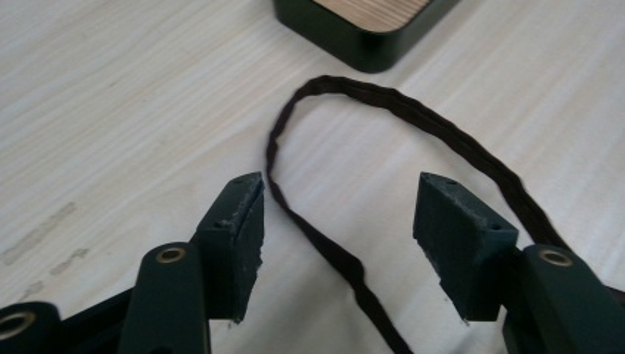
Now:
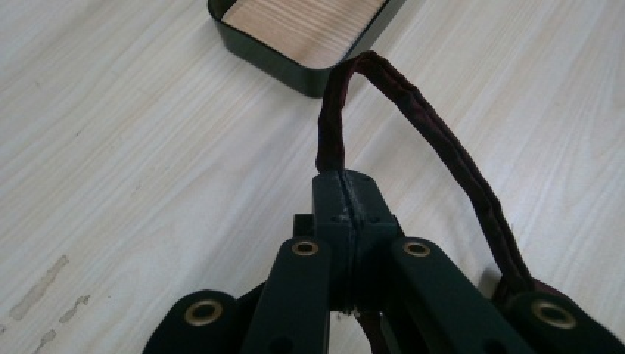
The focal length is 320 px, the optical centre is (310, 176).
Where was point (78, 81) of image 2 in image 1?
[124, 37]
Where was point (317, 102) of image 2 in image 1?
[368, 77]
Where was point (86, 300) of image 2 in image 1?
[83, 253]
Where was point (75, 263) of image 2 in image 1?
[82, 212]
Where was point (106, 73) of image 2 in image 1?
[153, 32]
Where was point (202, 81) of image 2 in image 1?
[248, 47]
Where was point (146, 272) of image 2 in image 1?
[155, 231]
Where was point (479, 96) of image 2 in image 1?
[555, 88]
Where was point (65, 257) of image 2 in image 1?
[72, 204]
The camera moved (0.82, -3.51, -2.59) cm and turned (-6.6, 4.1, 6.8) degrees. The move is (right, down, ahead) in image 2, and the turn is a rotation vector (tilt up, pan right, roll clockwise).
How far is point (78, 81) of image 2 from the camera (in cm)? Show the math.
Match in image 1: (124, 37)
Lens distortion: small
Corrected for the turn = (124, 37) rotated by (6.6, -4.1, -6.8) degrees = (60, 10)
Parallax in y = 10 − 81 = -71 px
Pixels from centre = 10 − 176 = -166 px
Depth = (focal length × move down − pixels from centre × move ahead) ÷ parallax = (320 × (-3.51) − (-166) × (-2.59)) ÷ (-71) = (-1123.2 − 429.94) ÷ (-71) = -1553.14 ÷ (-71) = 21.9 cm
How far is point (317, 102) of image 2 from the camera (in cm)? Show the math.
Match in image 1: (368, 77)
Lens distortion: small
Corrected for the turn = (368, 77) rotated by (6.6, -4.1, -6.8) degrees = (332, 31)
Parallax in y = 31 − 102 = -71 px
Pixels from centre = 31 − 176 = -145 px
Depth = (focal length × move down − pixels from centre × move ahead) ÷ parallax = (320 × (-3.51) − (-145) × (-2.59)) ÷ (-71) = (-1123.2 − 375.55) ÷ (-71) = -1498.75 ÷ (-71) = 21.1 cm
